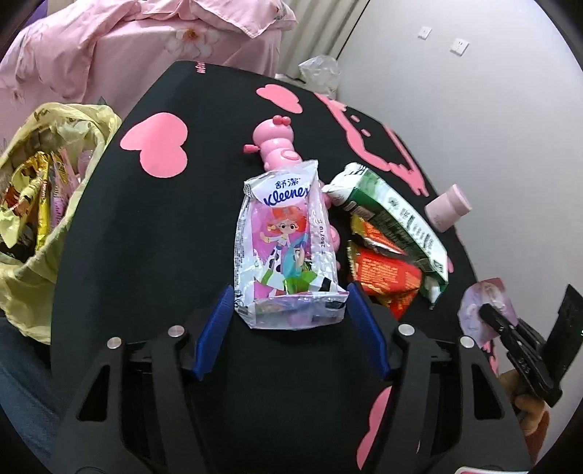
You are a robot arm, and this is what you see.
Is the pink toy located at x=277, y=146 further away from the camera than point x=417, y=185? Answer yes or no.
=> no
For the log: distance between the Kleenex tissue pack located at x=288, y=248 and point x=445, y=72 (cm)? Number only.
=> 111.3
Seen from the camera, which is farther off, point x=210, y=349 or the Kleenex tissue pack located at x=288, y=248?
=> Kleenex tissue pack located at x=288, y=248
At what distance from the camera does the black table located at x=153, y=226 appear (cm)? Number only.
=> 12.1
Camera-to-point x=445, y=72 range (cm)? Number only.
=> 60.9
